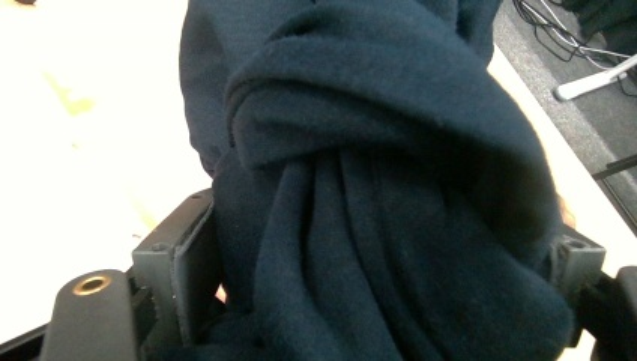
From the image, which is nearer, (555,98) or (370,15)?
(370,15)

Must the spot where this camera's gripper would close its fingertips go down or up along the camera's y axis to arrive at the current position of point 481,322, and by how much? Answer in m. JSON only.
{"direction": "down", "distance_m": 0.019}

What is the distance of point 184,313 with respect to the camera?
0.228 feet

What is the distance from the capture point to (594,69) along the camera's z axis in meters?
1.570

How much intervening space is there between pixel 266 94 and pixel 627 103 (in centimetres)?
211.2

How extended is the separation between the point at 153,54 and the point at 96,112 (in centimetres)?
7.4

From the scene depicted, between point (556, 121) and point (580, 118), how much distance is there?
0.481 ft

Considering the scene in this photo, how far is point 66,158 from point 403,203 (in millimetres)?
283

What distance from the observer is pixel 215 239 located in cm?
8.5

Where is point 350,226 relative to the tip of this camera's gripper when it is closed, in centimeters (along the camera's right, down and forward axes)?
(-0.2, 0.2, -4.8)

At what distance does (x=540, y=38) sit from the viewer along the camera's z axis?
1.544 metres

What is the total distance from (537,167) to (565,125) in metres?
1.674

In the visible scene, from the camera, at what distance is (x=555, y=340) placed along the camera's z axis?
2.30 inches

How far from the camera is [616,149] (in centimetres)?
139.4

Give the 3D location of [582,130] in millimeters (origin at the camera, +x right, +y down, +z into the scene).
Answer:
(1130, -214, 1385)

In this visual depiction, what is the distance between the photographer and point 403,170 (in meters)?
0.062

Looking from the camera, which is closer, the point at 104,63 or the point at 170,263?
the point at 170,263

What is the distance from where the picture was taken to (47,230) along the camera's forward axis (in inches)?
9.07

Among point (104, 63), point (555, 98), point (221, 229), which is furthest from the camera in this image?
point (555, 98)

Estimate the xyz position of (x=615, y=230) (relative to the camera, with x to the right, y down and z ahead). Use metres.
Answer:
(0.352, 0.060, 0.384)

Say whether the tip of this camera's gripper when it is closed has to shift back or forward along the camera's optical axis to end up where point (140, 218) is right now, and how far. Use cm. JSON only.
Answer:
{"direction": "forward", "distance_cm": 13.6}

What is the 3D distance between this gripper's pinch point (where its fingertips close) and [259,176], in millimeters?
44

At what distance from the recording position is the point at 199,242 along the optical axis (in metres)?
0.076

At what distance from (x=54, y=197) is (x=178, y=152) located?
9.1 centimetres

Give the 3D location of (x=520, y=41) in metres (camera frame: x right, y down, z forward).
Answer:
(0.934, -0.639, 1.493)

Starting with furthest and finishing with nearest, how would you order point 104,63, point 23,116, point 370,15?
point 104,63 > point 23,116 > point 370,15
